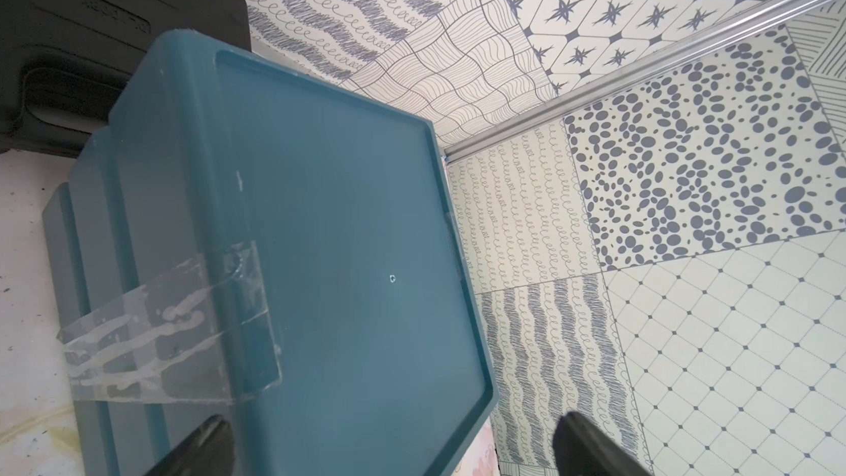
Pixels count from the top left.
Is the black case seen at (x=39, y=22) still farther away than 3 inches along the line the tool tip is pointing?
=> Yes.
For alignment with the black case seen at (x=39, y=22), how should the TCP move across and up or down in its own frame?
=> Left 0.224 meters; up 0.106 meters.
